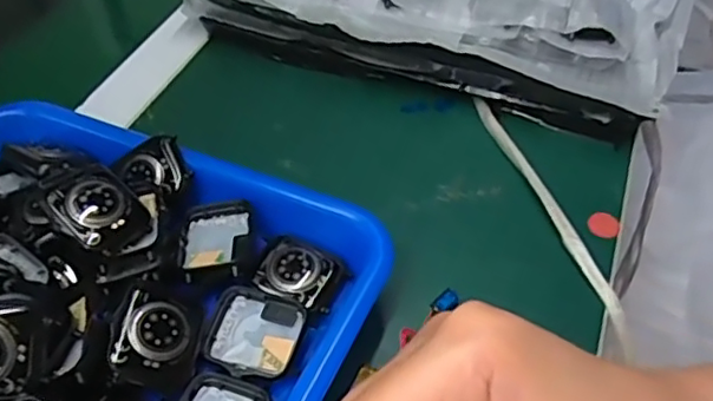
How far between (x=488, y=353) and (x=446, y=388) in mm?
14

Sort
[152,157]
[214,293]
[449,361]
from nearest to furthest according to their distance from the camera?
[449,361] → [214,293] → [152,157]

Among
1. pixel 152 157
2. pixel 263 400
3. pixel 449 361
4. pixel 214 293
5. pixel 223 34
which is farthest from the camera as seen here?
pixel 223 34

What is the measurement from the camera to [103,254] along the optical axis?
29.8 centimetres

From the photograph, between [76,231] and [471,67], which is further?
[471,67]

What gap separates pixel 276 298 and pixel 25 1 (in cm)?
169.3

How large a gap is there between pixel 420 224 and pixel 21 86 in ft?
5.728

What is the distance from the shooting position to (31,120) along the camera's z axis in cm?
37.9

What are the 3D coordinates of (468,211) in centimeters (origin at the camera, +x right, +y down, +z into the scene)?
(6.2, 0.6, 37.7)

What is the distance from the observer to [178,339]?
0.922 feet

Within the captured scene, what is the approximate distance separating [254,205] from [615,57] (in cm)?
21.6

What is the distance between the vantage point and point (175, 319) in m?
0.283

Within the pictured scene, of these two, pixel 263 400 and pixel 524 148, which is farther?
pixel 524 148

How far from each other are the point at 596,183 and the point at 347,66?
172 mm

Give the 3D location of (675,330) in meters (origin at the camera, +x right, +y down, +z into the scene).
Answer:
(0.319, 0.130, 0.681)

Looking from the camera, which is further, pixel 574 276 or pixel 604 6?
pixel 604 6

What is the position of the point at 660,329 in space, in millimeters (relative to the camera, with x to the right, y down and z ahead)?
(305, 130, 684)

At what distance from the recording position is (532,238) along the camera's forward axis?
1.198 feet

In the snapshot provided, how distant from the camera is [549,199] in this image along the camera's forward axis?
37.3 centimetres

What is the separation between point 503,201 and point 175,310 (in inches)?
7.49

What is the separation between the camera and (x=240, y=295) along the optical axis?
30.8cm

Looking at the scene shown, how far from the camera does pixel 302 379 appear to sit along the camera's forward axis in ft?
0.947

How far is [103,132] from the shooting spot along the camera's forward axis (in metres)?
0.369
